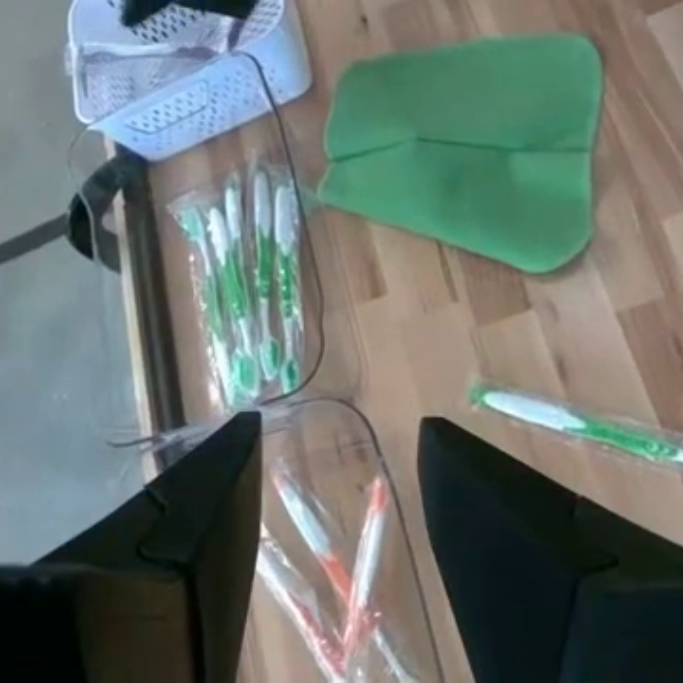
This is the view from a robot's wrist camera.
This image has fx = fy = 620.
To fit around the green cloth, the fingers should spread 191 millimeters.
